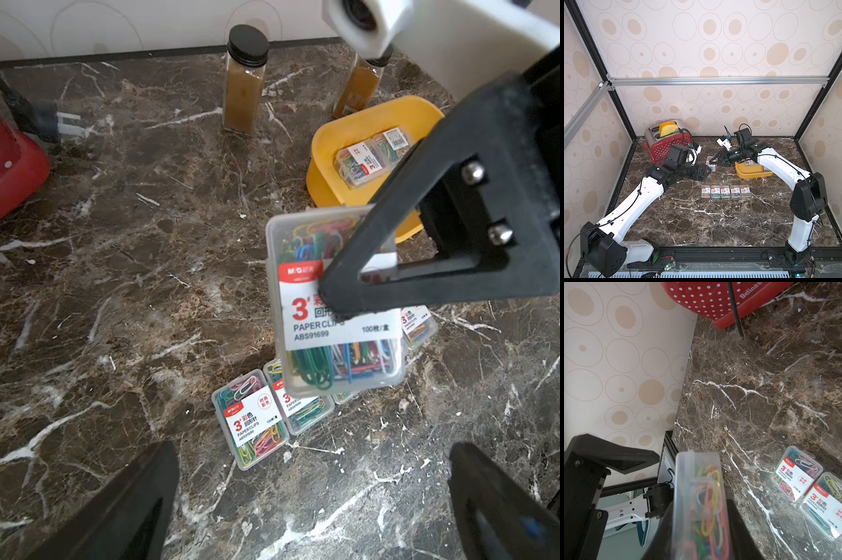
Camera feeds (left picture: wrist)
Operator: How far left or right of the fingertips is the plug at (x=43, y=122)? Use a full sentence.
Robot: Relative to the jaws, the side-to-side position of the plug at (x=43, y=122) is 256 millimeters left.
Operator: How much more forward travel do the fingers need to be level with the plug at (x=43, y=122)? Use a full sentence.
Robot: Moving straight along its axis, the tool tip reaches the level of the plug at (x=43, y=122) after 269 millimeters.
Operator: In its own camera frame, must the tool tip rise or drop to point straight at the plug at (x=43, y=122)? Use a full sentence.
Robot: To point right at the plug at (x=43, y=122), the image-frame shift for the gripper is up.
